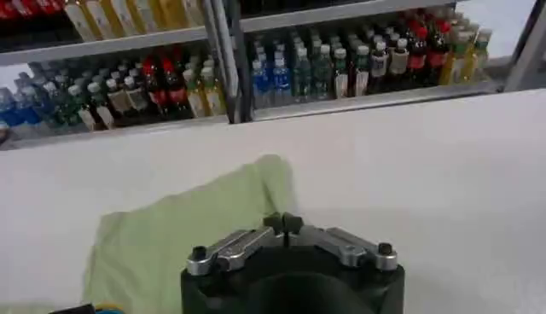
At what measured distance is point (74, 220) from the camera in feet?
0.841

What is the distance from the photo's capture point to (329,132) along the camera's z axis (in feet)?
1.023

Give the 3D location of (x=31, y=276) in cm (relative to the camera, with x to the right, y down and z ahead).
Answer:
(-19.0, 8.9, 21.8)

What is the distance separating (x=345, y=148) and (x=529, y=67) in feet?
3.226

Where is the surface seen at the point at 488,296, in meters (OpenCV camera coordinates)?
(0.131, 0.083, 0.173)

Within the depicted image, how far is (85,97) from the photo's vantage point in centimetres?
105.6

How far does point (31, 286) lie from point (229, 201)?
0.526 feet

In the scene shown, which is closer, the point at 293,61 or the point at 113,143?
the point at 113,143

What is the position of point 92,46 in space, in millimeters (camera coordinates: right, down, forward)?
(-606, -381, 920)

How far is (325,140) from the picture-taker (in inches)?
11.96

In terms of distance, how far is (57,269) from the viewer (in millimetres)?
220

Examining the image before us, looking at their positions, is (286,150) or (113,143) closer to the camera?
(286,150)

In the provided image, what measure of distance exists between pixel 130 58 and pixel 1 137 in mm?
584

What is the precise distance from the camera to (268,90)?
107.0cm

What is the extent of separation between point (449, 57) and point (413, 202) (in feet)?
3.381

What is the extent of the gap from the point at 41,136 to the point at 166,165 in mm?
1165

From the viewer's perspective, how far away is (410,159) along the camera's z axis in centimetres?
26.8

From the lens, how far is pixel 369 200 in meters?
0.238

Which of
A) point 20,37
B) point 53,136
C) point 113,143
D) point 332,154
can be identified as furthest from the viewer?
point 53,136

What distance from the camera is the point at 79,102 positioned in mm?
1057

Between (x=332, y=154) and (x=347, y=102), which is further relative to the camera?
(x=347, y=102)

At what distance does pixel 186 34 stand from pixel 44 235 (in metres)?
0.826

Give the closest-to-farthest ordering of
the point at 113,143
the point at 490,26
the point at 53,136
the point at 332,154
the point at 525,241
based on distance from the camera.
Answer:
the point at 525,241 < the point at 332,154 < the point at 113,143 < the point at 53,136 < the point at 490,26
